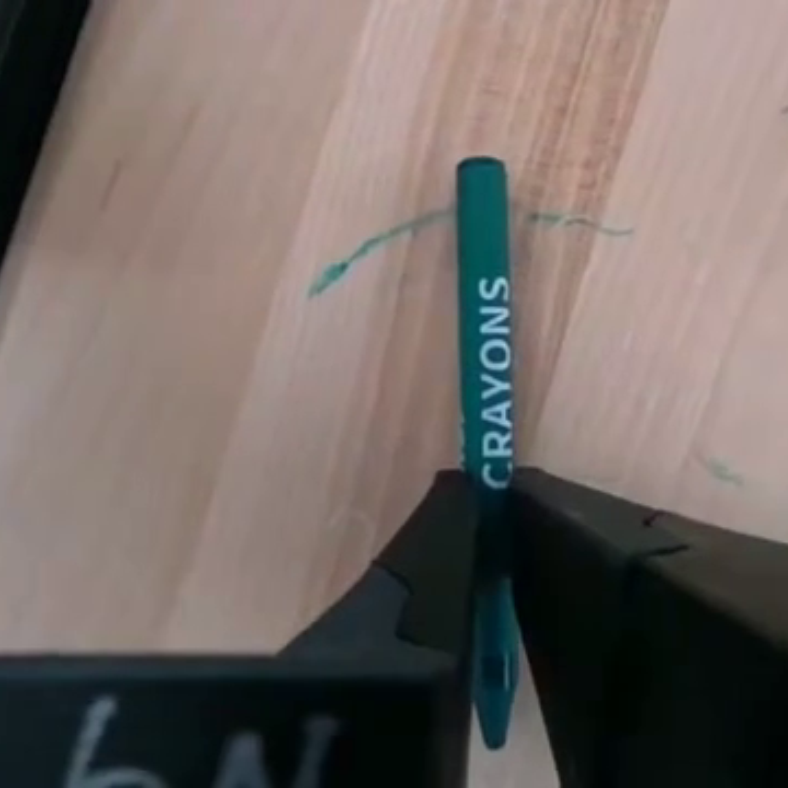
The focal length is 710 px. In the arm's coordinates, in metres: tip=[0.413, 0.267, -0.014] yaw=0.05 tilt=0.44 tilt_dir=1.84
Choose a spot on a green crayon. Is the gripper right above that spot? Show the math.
Green crayon: at (484, 329)
Where the gripper would land: (499, 511)
Offset right in the image ≈ -0.002 m
Offset up in the image ≈ 0.027 m
Image right, in the arm's axes = (cos(yaw), sin(yaw)) = (cos(0.05), sin(0.05)) = (0.999, 0.050)
Image up, in the arm's axes = (-sin(yaw), cos(yaw)) = (-0.050, 0.999)
Move = offset right * image right + offset up * image up = -0.002 * (0.999, 0.050) + 0.027 * (-0.050, 0.999) = (-0.003, 0.027) m
New position = tip + move = (0.413, 0.267) + (-0.003, 0.027) = (0.410, 0.294) m
Distance to move = sqrt((-0.003)^2 + 0.027^2) = 0.027 m
Lined up (within 0.02 m)? 0.027 >= 0.02, so no
